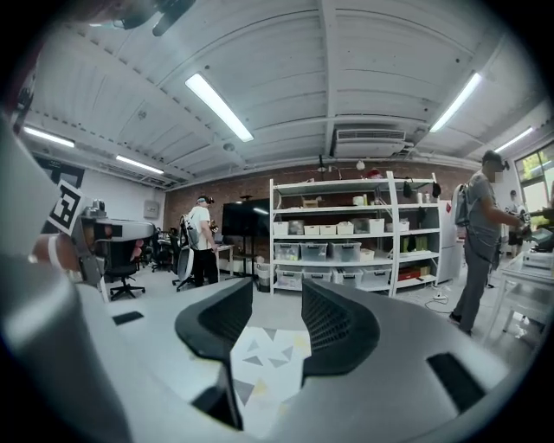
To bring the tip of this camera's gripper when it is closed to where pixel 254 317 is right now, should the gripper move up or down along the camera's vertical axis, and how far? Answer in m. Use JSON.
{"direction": "down", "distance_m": 1.258}

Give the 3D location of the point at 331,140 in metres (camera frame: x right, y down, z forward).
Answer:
(1.007, -1.410, 2.161)

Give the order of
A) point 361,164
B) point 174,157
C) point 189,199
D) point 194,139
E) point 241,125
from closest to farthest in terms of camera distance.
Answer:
point 241,125, point 361,164, point 194,139, point 174,157, point 189,199

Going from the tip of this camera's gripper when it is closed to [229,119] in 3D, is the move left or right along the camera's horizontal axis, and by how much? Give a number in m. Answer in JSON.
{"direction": "left", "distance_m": 0.595}

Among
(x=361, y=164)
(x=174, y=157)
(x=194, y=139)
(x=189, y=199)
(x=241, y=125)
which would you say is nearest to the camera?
(x=241, y=125)

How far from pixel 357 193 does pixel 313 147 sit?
51.81 inches

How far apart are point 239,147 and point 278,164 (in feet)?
3.019

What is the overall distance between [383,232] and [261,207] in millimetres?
2072

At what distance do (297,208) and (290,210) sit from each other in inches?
4.48

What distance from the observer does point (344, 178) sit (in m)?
2.455

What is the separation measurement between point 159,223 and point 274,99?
17.894 feet

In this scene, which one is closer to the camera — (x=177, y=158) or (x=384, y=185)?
(x=384, y=185)

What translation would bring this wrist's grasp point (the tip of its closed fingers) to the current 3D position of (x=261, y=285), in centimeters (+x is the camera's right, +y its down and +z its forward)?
(-27.6, 115.1, 199.6)

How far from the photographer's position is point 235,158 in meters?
2.769

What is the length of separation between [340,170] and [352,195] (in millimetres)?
568

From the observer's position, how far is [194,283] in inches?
82.75

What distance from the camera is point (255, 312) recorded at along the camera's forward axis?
1.521 meters

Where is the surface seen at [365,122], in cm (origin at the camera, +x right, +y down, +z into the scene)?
(147.6, -157.6, 168.3)

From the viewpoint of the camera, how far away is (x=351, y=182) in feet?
6.077

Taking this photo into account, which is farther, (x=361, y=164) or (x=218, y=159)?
(x=218, y=159)

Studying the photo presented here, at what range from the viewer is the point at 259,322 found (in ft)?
4.376

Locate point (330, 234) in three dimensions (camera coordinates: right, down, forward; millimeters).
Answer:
(774, 273, 1863)

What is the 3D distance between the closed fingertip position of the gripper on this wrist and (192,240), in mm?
1922

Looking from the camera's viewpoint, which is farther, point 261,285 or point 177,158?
point 177,158

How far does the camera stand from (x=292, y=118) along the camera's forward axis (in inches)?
70.64

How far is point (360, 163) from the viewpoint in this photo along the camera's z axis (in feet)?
6.067

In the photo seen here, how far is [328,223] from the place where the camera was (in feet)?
7.882
